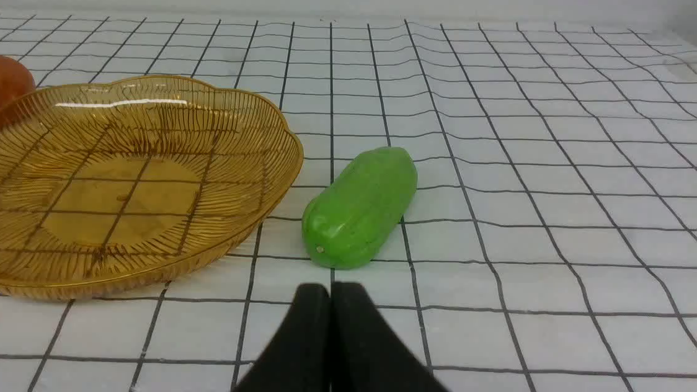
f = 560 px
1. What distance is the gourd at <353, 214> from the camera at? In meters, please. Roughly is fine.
0.32 meters.
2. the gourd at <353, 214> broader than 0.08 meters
No.
